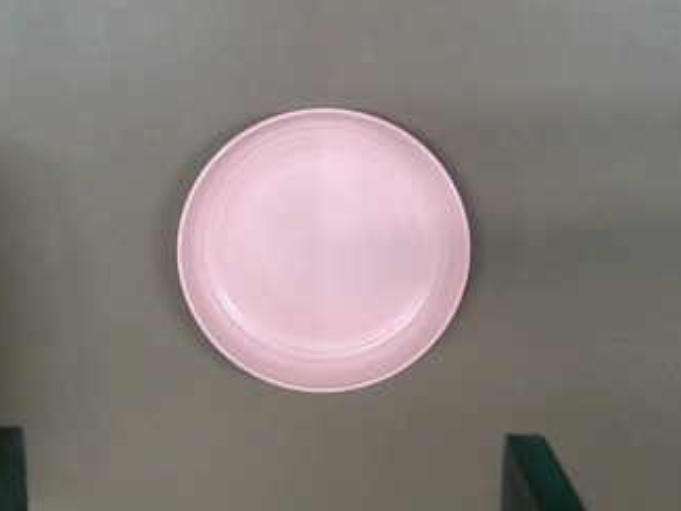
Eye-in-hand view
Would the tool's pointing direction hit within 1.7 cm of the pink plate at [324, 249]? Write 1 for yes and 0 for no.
0

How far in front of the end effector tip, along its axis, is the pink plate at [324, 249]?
That'd be 40.3 cm.

